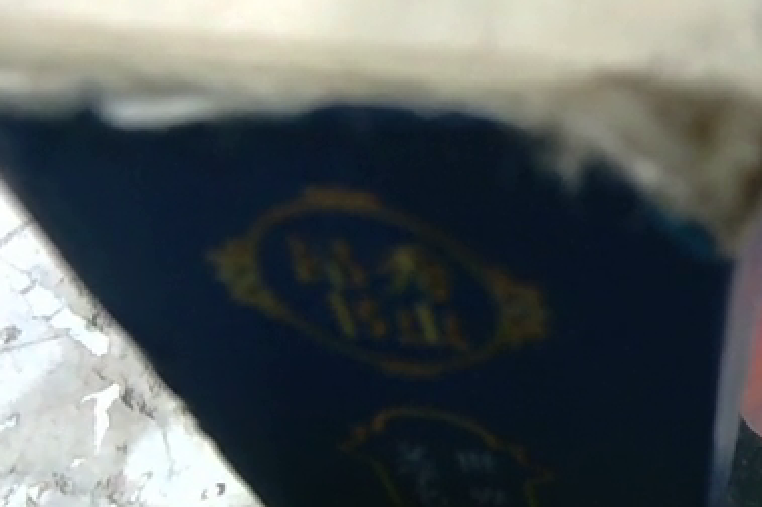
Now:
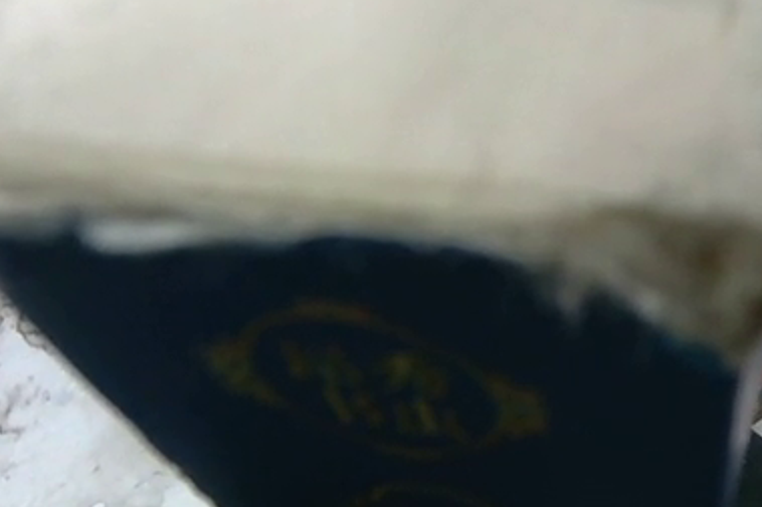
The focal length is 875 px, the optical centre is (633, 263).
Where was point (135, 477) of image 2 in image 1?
hidden
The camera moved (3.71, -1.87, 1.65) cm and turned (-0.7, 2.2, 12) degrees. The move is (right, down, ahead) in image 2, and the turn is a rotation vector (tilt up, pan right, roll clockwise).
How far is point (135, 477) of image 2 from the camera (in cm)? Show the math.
Same point in image 1: hidden, so can't triangulate
Depth by eye ≈ 23.8 cm
